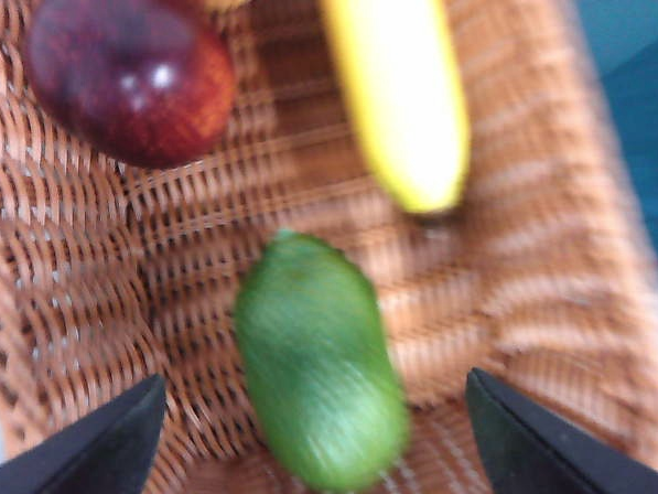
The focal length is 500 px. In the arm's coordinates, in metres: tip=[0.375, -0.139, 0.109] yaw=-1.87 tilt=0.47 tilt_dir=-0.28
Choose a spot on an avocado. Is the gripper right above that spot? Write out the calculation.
Avocado: pixel (319, 363)
Going straight down, the gripper lands at: (322, 375)
Gap right in the image: about -0.001 m
Gap up in the image: about 0.004 m
Image right, in the arm's axes = (cos(yaw), sin(yaw)) = (cos(-1.87), sin(-1.87)) = (-0.295, -0.956)
Image up, in the arm's axes = (-sin(yaw), cos(yaw)) = (0.956, -0.295)
Move = gap right * image right + gap up * image up = -0.001 * (-0.295, -0.956) + 0.004 * (0.956, -0.295) = (0.004, 0.000) m
Goal = tip + move = (0.375, -0.139) + (0.004, 0.000) = (0.379, -0.139) m
Distance to move = sqrt(0.004^2 + 0.000^2) = 0.004 m
Lined up (within 0.02 m)? 0.004 < 0.02, so yes
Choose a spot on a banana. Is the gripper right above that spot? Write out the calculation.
Banana: pixel (398, 95)
Going straight down, the gripper lands at: (322, 375)
Gap right in the image: about 0.025 m
Gap up in the image: about 0.091 m
Image right, in the arm's axes = (cos(yaw), sin(yaw)) = (cos(-1.87), sin(-1.87)) = (-0.295, -0.956)
Image up, in the arm's axes = (-sin(yaw), cos(yaw)) = (0.956, -0.295)
Move = gap right * image right + gap up * image up = 0.025 * (-0.295, -0.956) + 0.091 * (0.956, -0.295) = (0.080, -0.051) m
Goal = tip + move = (0.375, -0.139) + (0.080, -0.051) = (0.455, -0.190) m
Distance to move = sqrt(0.080^2 + (-0.051)^2) = 0.095 m
Lined up (within 0.02 m)? 0.095 >= 0.02, so no
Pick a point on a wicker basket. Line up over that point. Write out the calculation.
Wicker basket: pixel (67, 309)
Going straight down, the gripper lands at: (322, 375)
Gap right in the image: about -0.083 m
Gap up in the image: about 0.021 m
Image right, in the arm's axes = (cos(yaw), sin(yaw)) = (cos(-1.87), sin(-1.87)) = (-0.295, -0.956)
Image up, in the arm's axes = (-sin(yaw), cos(yaw)) = (0.956, -0.295)
Move = gap right * image right + gap up * image up = -0.083 * (-0.295, -0.956) + 0.021 * (0.956, -0.295) = (0.045, 0.073) m
Goal = tip + move = (0.375, -0.139) + (0.045, 0.073) = (0.420, -0.066) m
Distance to move = sqrt(0.045^2 + 0.073^2) = 0.086 m
Lined up already (within 0.02 m)? 0.086 >= 0.02, so no
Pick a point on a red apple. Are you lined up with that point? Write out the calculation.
Red apple: pixel (128, 78)
Going straight down, the gripper lands at: (322, 375)
Gap right in the image: about -0.056 m
Gap up in the image: about 0.087 m
Image right, in the arm's axes = (cos(yaw), sin(yaw)) = (cos(-1.87), sin(-1.87)) = (-0.295, -0.956)
Image up, in the arm's axes = (-sin(yaw), cos(yaw)) = (0.956, -0.295)
Move = gap right * image right + gap up * image up = -0.056 * (-0.295, -0.956) + 0.087 * (0.956, -0.295) = (0.100, 0.028) m
Goal = tip + move = (0.375, -0.139) + (0.100, 0.028) = (0.475, -0.111) m
Distance to move = sqrt(0.100^2 + 0.028^2) = 0.104 m
Lined up (within 0.02 m)? 0.104 >= 0.02, so no
